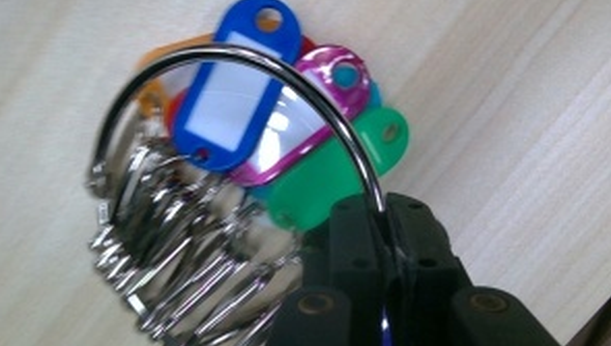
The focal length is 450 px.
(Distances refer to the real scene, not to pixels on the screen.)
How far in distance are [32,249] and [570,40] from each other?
0.175 meters

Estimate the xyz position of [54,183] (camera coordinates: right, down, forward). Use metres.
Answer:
(-0.072, 0.003, 0.134)

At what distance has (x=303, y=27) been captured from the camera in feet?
0.427

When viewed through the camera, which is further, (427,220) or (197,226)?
(197,226)

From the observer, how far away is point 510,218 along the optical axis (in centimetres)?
14.5

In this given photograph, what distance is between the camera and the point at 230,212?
5.41 inches

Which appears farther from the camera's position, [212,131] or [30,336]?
[30,336]

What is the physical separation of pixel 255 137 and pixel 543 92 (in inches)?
3.56

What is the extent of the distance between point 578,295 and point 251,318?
116mm

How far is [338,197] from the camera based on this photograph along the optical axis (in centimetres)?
11.1

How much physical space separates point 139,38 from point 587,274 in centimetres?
16.4

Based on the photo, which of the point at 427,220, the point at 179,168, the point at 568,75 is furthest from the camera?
the point at 568,75

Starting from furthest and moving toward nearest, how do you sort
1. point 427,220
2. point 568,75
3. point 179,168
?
1. point 568,75
2. point 179,168
3. point 427,220

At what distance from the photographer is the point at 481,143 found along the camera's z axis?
0.140m

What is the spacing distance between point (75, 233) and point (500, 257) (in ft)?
0.446

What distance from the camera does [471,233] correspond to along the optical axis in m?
0.146

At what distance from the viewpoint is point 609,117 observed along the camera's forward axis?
0.141 meters

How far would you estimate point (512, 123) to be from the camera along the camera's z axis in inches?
5.47

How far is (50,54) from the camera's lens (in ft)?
0.418

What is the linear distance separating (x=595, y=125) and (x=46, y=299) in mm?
182

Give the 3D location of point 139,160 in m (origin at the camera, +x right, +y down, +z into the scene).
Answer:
(-0.039, -0.003, 0.109)

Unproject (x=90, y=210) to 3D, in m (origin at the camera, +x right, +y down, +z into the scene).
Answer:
(-0.063, 0.011, 0.136)

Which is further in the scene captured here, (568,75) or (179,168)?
(568,75)
